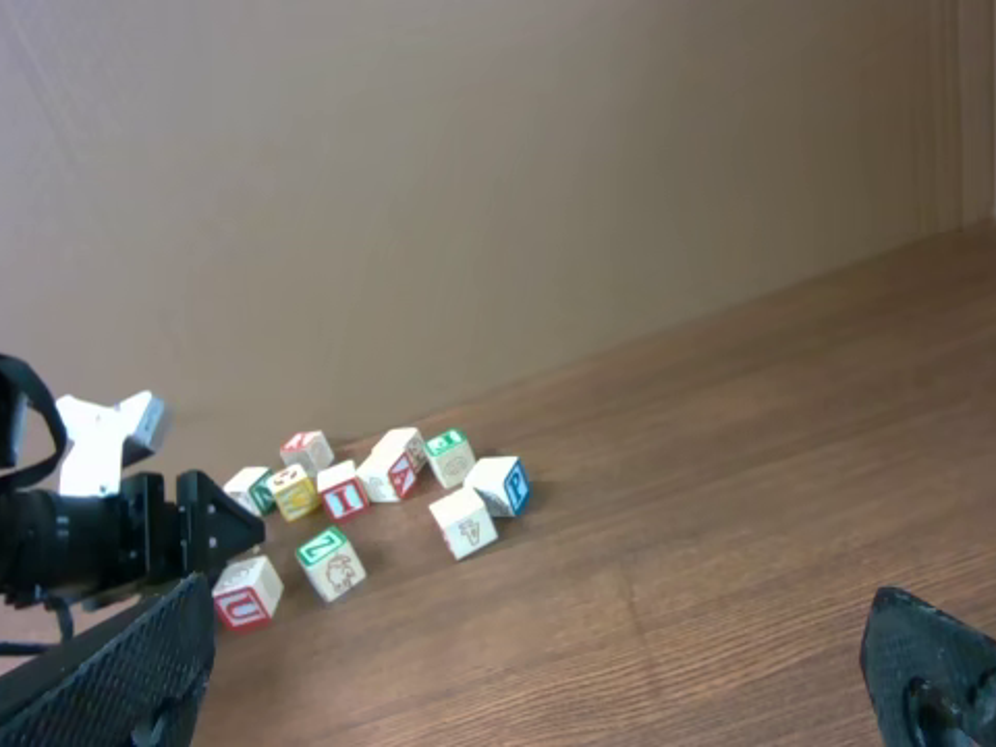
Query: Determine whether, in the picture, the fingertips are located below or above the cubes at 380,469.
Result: Below
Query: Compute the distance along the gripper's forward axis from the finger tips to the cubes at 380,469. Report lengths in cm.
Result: 36.0 cm
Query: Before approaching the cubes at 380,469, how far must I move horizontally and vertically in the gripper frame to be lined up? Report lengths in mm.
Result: Left by 122 mm and down by 207 mm
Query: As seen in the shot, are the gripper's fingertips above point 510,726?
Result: Yes
